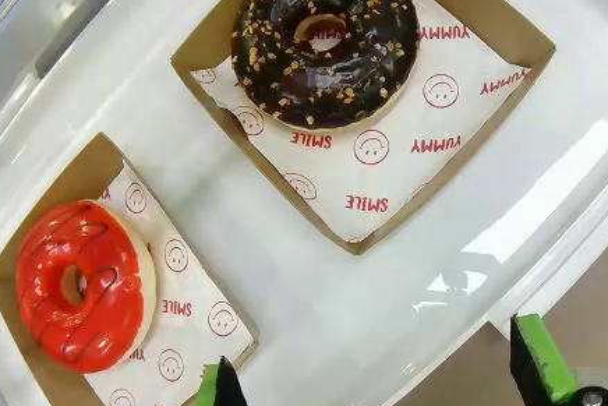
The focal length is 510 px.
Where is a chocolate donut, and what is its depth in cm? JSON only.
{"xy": [311, 88], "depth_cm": 22.6}
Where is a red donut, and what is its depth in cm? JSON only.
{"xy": [88, 336], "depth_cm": 24.2}
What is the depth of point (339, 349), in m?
0.24
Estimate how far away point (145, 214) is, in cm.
27.0
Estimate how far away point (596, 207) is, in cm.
20.6
